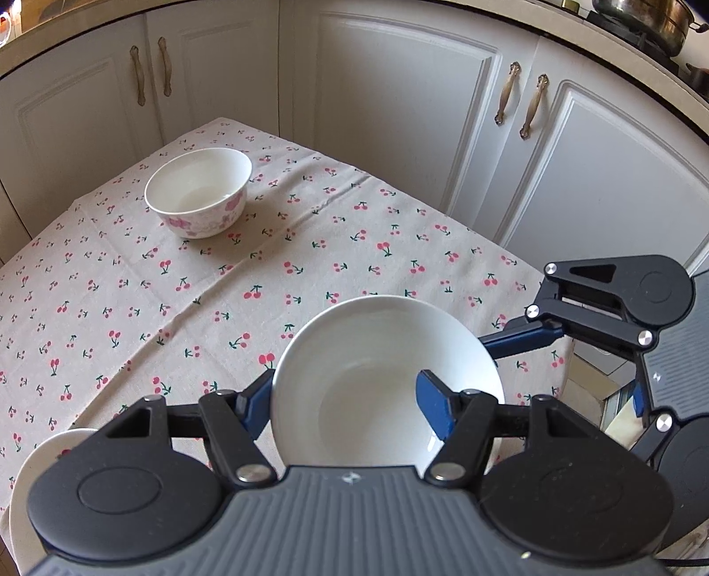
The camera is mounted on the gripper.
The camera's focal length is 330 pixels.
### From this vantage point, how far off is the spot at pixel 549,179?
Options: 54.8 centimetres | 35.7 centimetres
54.8 centimetres

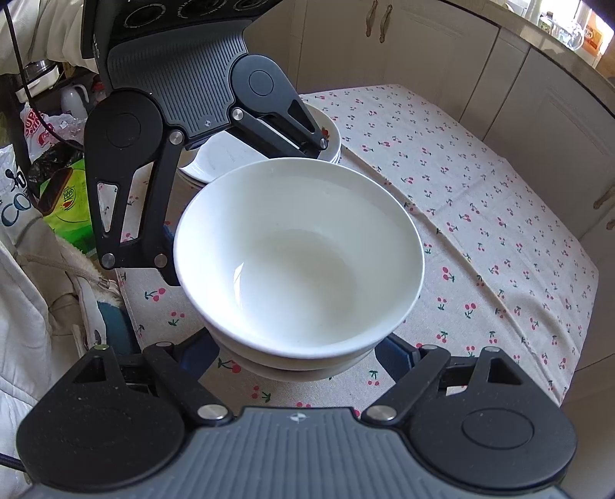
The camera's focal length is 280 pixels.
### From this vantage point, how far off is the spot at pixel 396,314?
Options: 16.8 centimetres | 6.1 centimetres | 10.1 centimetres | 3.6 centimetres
10.1 centimetres

